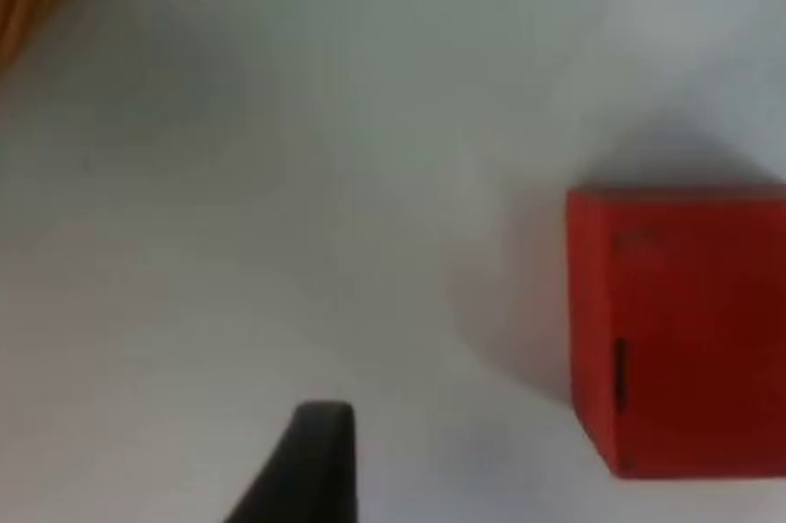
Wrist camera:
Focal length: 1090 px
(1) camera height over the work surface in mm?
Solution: 233mm
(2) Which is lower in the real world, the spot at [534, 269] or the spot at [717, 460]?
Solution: the spot at [534, 269]
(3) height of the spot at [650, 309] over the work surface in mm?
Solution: 48mm
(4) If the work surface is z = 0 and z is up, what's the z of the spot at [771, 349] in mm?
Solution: 48mm
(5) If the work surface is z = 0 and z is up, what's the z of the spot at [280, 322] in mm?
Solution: 0mm
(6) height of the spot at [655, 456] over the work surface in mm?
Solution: 47mm
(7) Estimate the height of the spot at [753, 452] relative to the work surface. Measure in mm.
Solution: 48mm
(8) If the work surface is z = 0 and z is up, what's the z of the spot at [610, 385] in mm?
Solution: 47mm
